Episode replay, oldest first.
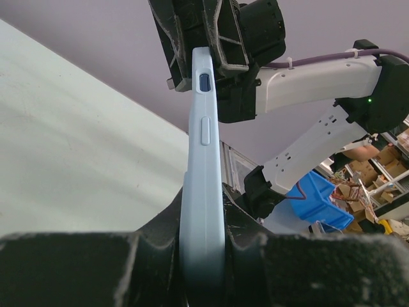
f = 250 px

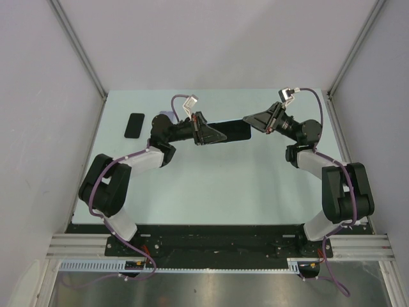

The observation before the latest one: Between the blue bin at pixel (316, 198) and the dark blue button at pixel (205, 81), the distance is 0.800 m.
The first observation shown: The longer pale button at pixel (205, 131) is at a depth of 0.099 m.
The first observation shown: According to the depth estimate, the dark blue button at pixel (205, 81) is 0.127 m from the camera.
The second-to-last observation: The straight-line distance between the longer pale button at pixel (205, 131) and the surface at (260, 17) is 0.247 m.
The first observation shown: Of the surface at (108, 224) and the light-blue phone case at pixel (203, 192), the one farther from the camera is the surface at (108, 224).
